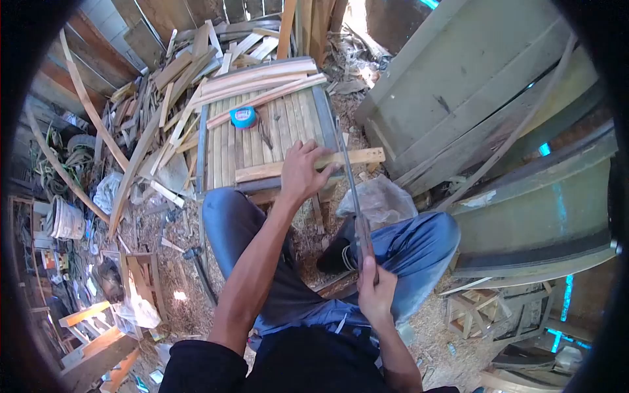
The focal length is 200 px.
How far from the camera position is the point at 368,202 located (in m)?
0.755

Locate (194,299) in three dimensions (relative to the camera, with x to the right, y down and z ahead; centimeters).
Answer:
(-56.2, 44.4, 71.5)

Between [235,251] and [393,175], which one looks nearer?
[235,251]

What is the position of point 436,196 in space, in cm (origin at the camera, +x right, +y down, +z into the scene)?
(53.2, -2.5, 79.1)

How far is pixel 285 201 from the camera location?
0.352m

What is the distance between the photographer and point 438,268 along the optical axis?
37.3 cm

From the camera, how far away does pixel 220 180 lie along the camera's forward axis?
0.417 metres

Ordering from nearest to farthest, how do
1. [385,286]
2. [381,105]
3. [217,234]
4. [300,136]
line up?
[385,286]
[217,234]
[300,136]
[381,105]

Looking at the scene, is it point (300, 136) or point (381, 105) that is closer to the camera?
point (300, 136)

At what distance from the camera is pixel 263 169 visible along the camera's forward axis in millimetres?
409

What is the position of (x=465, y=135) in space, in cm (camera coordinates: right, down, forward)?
(42.1, -19.1, 43.6)

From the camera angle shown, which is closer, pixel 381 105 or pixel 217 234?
pixel 217 234

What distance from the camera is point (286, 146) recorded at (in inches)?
17.04

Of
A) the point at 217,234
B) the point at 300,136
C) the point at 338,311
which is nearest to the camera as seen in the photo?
the point at 217,234

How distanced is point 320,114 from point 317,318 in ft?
1.514

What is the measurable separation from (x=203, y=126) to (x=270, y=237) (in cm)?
35.3

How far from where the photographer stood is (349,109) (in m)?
0.869

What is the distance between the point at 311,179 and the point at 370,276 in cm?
19.3

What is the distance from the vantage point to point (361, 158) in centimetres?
40.7

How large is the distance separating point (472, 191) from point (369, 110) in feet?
1.626

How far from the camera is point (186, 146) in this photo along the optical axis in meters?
0.728

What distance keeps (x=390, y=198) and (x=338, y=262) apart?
1.003ft

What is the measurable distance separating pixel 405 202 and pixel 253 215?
0.531 m
